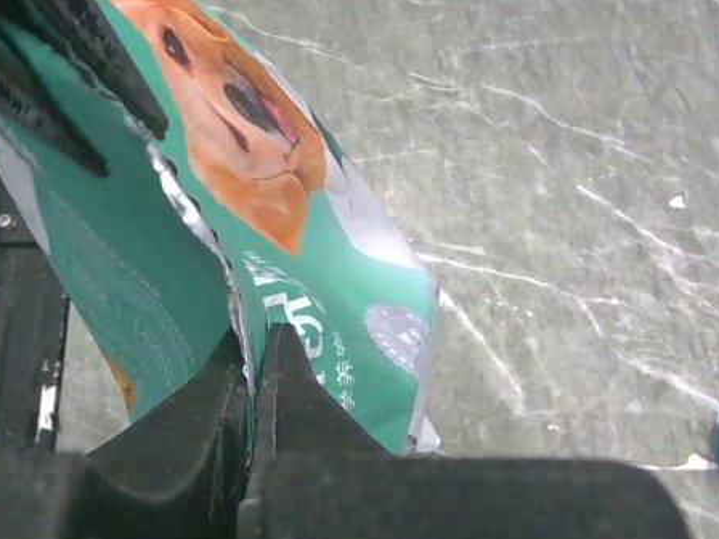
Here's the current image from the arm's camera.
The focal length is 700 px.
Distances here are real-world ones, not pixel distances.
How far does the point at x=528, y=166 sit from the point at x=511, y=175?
1.5 cm.
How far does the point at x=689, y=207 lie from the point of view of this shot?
51.2 cm.
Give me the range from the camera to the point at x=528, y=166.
51.8 cm.
